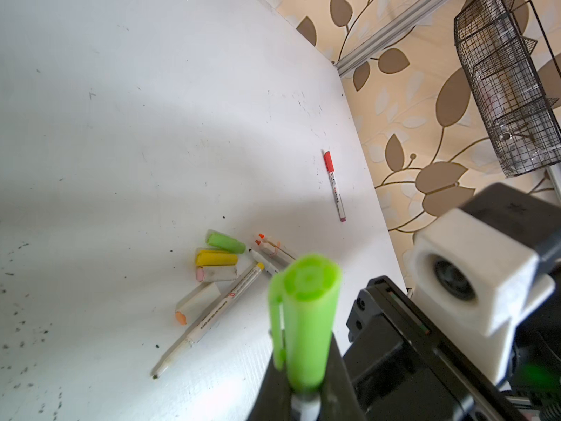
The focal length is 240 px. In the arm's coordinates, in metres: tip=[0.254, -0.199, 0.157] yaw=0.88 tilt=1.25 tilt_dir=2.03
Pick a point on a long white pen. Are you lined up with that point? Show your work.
Long white pen: pixel (210, 317)
Going straight down, the gripper lands at: (145, 360)
Error right in the image ≈ 0.040 m
Error up in the image ≈ 0.032 m
Image right, in the arm's axes = (cos(yaw), sin(yaw)) = (cos(0.88), sin(0.88)) = (0.637, 0.771)
Image up, in the arm's axes = (-sin(yaw), cos(yaw)) = (-0.771, 0.637)
Move = error right * image right + error up * image up = 0.040 * (0.637, 0.771) + 0.032 * (-0.771, 0.637) = (0.001, 0.051) m
Target = tip + move = (0.254, -0.199) + (0.001, 0.051) = (0.255, -0.148) m
Length of the move = sqrt(0.001^2 + 0.051^2) = 0.051 m
Lined up (within 0.02 m)? 0.051 >= 0.02, so no
